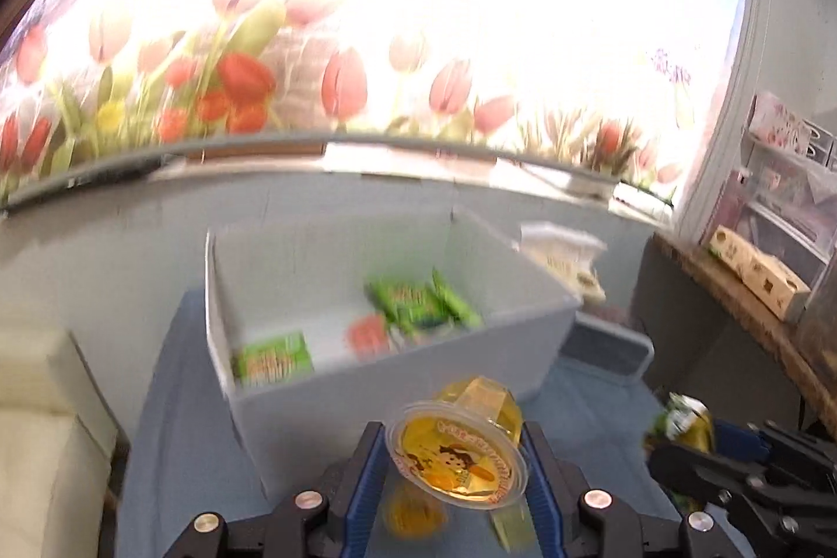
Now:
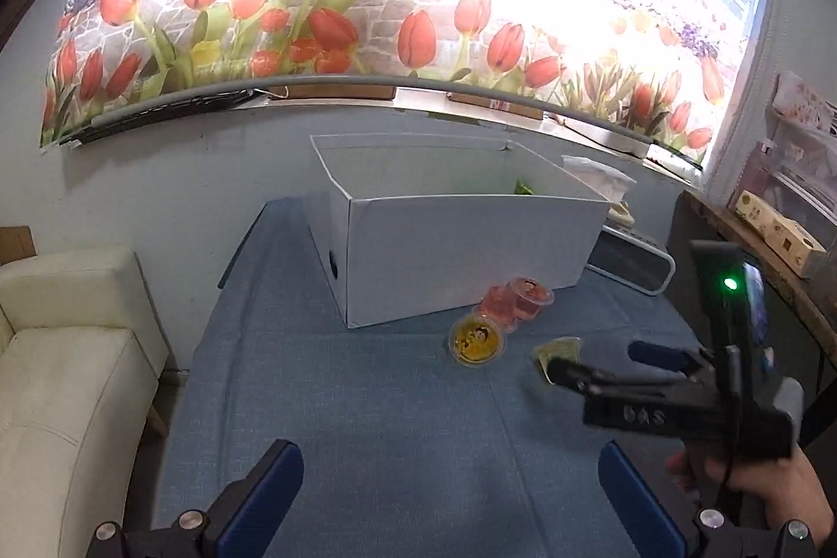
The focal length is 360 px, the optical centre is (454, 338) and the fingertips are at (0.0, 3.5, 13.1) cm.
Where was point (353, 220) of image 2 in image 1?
[235, 414]
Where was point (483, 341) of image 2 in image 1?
[425, 518]
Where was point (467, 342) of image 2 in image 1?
[406, 519]
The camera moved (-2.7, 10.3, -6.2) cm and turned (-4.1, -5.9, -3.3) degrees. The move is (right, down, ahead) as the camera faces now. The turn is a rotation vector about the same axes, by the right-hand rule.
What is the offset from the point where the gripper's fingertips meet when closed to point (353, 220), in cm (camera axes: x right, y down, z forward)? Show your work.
Same point in image 1: (235, 414)
Lens distortion: too large to triangulate
Estimated depth ≈ 23.3 cm
Right of the camera ≈ -7.0 cm
Down from the camera ≈ -8.2 cm
From the fingertips = (right, down, depth) − fingertips = (-7.0, -8.2, 23.3) − (0.0, 3.5, 13.1) = (-7.0, -11.7, 10.2) cm
Between the fingers? no
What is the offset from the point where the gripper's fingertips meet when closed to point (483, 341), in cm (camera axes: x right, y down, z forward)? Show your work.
Same point in image 1: (425, 518)
Lens distortion: too large to triangulate
Estimated depth ≈ 29.4 cm
Right of the camera = (x − centre x) × depth / focal length = (483 − 454) × 29.4 / 360 = 2.4 cm
Down from the camera = (y − centre y) × depth / focal length = (341 − 338) × 29.4 / 360 = 0.2 cm
From the fingertips = (right, down, depth) − fingertips = (2.4, 0.2, 29.4) − (0.0, 3.5, 13.1) = (2.4, -3.3, 16.3) cm
Between the fingers? no
